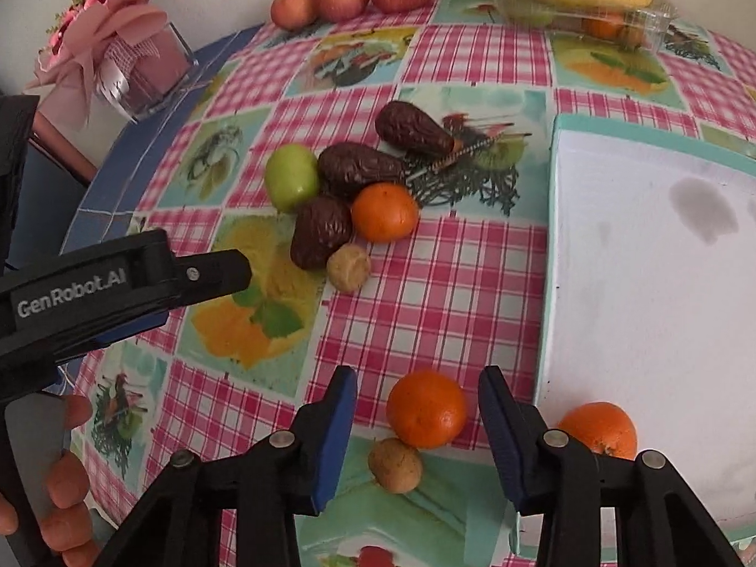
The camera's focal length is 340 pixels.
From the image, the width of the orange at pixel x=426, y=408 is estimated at 1.3 inches.
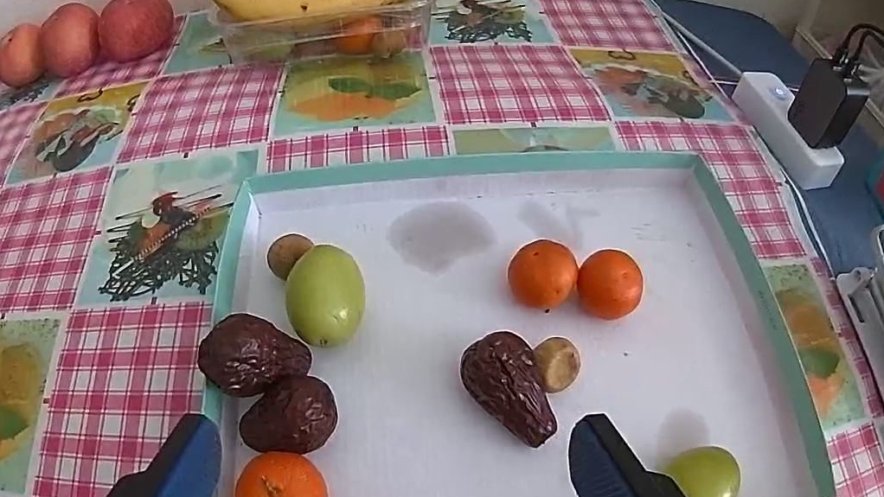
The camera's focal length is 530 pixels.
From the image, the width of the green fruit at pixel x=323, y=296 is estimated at 1.5 inches.
